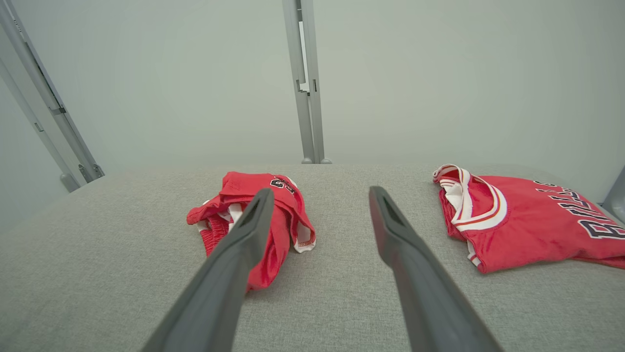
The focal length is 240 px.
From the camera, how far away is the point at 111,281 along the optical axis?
11.72 inches

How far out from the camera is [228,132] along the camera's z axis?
0.869 metres

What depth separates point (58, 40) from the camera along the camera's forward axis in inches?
31.74

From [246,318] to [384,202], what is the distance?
0.220 metres

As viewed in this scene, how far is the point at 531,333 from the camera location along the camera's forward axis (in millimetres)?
200

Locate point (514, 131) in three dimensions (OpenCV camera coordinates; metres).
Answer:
(0.588, -0.127, 0.674)

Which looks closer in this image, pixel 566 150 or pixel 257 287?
pixel 257 287

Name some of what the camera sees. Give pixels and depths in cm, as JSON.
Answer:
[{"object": "grey post", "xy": [307, 98], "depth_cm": 75.4}]

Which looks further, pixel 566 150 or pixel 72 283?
pixel 566 150

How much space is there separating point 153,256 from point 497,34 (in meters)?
0.856

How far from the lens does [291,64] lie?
714mm

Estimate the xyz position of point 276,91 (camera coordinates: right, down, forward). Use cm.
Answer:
(-10.9, -26.6, 76.2)

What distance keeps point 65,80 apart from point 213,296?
1300 mm

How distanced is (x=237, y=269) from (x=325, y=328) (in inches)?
7.80

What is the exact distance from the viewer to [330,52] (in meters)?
0.669

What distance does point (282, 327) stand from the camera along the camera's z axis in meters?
0.231

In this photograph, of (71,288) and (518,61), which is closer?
(71,288)

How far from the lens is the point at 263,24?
2.209ft
